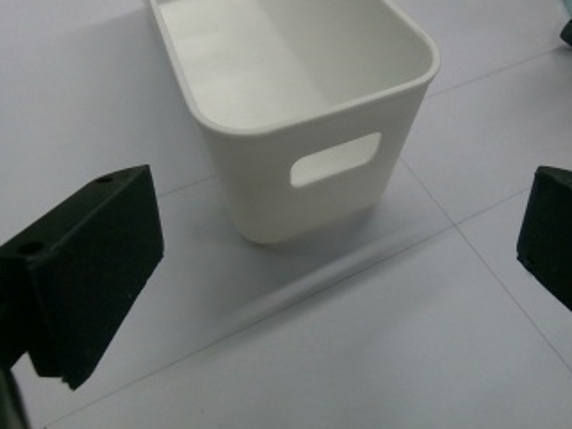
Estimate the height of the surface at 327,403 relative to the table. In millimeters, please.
0mm.
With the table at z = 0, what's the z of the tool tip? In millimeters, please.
100mm.
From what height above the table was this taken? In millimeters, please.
189mm.
